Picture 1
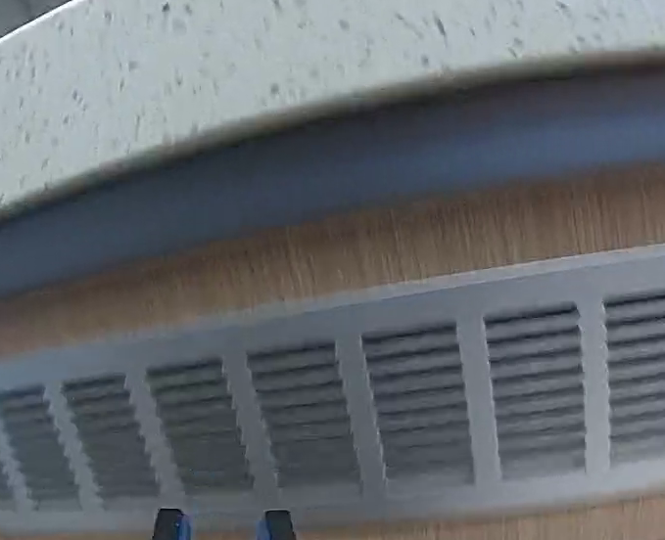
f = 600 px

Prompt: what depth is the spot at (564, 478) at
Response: approximately 17.9 centimetres

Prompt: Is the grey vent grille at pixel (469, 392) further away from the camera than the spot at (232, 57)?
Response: yep

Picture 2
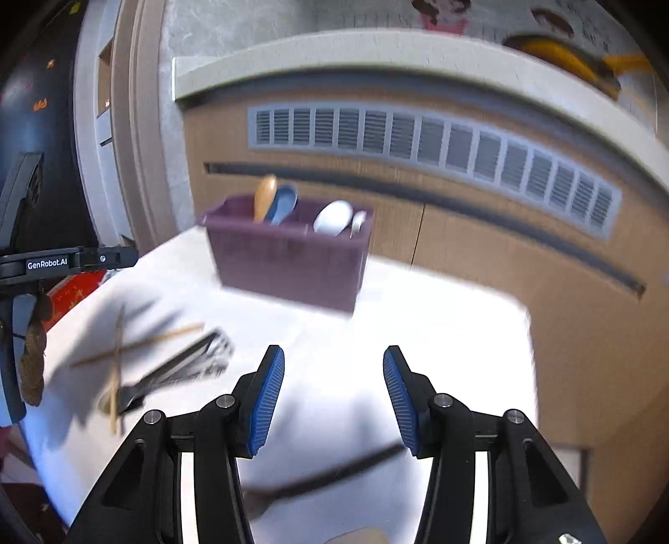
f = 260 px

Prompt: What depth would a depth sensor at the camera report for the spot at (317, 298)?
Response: approximately 30.0 centimetres

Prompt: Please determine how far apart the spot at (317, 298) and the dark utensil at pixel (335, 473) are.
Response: approximately 19.2 centimetres

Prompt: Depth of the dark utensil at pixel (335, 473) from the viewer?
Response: approximately 15.7 centimetres

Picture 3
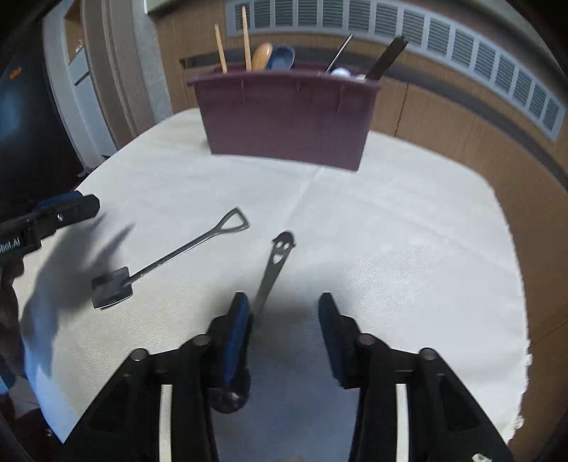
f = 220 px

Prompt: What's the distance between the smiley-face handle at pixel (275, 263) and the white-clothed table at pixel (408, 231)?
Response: approximately 11.9 centimetres

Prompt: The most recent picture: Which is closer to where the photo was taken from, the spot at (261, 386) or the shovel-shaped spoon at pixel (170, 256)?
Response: the spot at (261, 386)

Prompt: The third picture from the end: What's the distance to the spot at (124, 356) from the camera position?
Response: approximately 19.8 centimetres

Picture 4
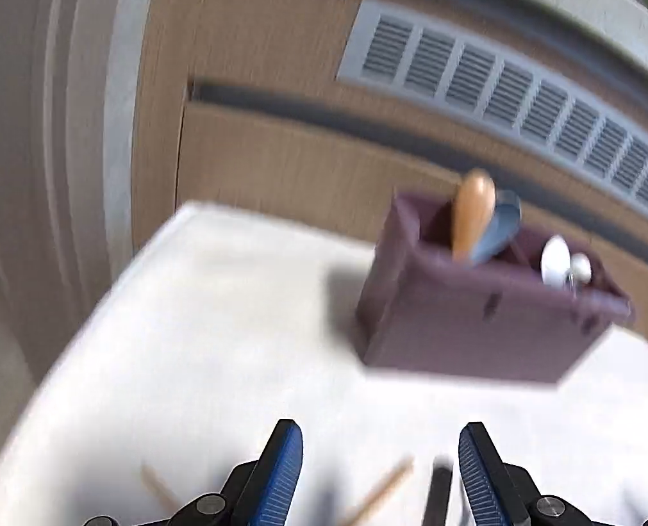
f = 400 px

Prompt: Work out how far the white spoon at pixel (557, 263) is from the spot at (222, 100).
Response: approximately 33.7 centimetres

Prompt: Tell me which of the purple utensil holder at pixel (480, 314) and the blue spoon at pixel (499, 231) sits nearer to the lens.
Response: the purple utensil holder

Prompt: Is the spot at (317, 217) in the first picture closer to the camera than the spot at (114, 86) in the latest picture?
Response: yep

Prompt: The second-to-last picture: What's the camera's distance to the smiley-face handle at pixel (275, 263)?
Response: approximately 15.3 centimetres

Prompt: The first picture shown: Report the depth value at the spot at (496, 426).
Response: approximately 18.1 centimetres

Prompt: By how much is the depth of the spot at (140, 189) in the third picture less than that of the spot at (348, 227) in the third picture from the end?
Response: 8.3 centimetres

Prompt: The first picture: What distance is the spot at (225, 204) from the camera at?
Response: approximately 18.3 centimetres

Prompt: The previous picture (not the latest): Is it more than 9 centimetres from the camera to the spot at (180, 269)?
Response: yep

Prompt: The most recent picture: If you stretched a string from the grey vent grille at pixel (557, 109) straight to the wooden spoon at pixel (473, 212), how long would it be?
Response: approximately 16.4 centimetres

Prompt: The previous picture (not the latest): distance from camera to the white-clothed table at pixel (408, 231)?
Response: approximately 16.9 centimetres

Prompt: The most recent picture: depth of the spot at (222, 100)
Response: approximately 36.0 centimetres

